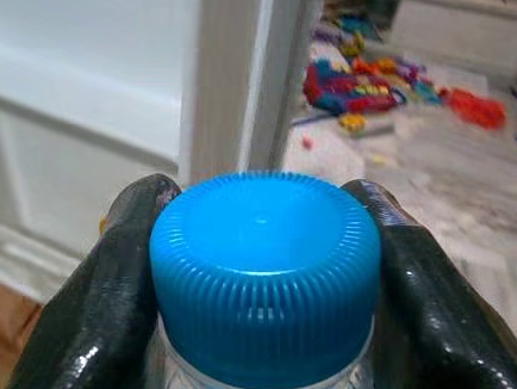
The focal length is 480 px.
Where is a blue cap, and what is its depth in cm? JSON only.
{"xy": [265, 259], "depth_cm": 6.3}
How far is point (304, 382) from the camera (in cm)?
6.5
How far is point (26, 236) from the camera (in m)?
0.758
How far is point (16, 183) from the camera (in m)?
0.715
